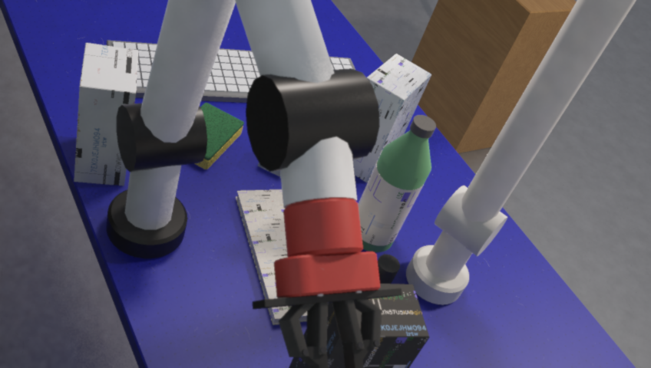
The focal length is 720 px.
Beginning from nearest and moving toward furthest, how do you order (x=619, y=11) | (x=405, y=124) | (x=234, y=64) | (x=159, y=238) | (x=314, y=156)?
(x=314, y=156) → (x=619, y=11) → (x=159, y=238) → (x=405, y=124) → (x=234, y=64)

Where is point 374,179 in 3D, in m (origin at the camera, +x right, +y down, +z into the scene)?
(0.065, -0.007, 0.957)

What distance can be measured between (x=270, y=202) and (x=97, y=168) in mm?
236

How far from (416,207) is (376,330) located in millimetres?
568

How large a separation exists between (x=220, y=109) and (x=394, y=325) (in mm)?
555

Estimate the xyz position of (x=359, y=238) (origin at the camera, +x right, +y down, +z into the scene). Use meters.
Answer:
(0.026, 0.041, 0.554)

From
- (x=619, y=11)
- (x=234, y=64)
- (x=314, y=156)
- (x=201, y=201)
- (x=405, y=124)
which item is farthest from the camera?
(x=234, y=64)

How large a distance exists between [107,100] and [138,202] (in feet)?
0.42

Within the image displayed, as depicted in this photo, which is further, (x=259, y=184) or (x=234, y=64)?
(x=234, y=64)

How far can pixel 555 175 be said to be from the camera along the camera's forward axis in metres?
2.69

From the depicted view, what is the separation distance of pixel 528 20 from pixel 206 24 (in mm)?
1771

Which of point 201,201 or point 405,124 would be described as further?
point 405,124

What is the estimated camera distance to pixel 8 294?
5.647ft

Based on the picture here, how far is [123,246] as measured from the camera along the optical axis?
2.918 feet

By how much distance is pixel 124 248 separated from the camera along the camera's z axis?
890 millimetres

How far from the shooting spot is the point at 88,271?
1.83 metres

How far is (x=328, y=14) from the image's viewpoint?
145.3 cm

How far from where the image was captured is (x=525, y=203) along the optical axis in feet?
8.26

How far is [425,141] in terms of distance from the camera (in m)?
0.91

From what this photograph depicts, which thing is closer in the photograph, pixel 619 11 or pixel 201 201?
pixel 619 11

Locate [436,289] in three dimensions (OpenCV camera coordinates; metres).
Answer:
(0.148, 0.140, 0.961)

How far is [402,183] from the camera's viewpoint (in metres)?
0.93

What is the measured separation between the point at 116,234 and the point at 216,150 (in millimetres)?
215
